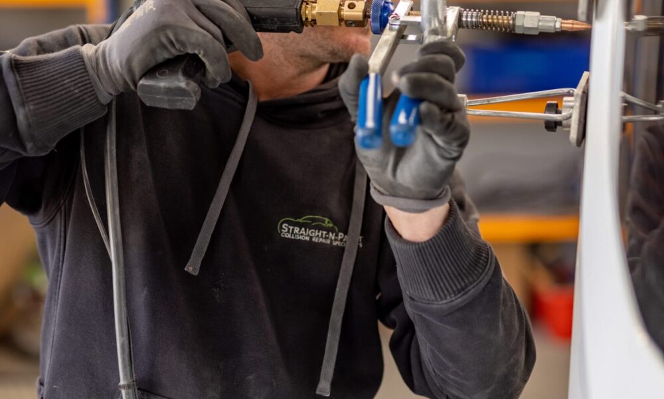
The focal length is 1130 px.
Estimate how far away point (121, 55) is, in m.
1.11
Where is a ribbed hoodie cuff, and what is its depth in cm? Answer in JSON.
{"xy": [441, 260], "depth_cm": 116.5}
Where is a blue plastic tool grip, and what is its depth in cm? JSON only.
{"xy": [370, 113], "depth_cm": 93.8}
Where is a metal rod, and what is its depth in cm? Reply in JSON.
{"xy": [521, 97], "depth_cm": 113.0}
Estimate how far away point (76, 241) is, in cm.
128.9
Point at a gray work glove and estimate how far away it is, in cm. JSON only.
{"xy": [433, 135], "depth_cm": 98.7}
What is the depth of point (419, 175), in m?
1.02
